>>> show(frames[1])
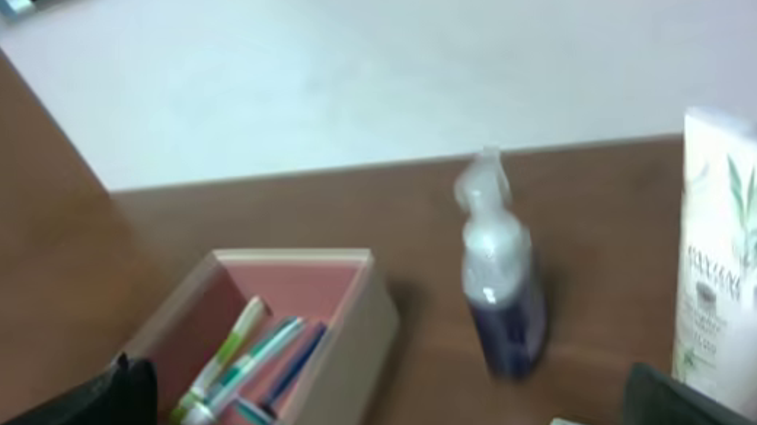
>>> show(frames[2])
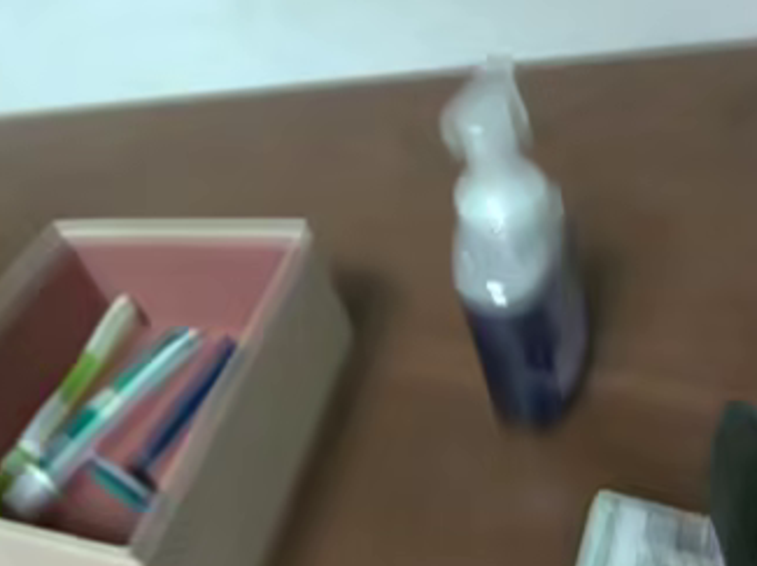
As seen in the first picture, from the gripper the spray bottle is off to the right.
